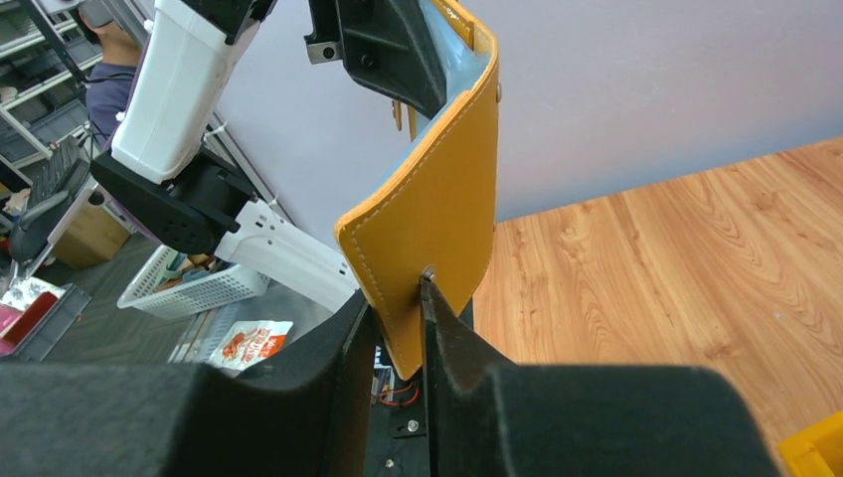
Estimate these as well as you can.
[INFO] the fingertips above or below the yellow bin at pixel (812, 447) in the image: above
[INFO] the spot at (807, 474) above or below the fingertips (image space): below
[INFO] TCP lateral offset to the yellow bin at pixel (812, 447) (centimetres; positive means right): +32.8
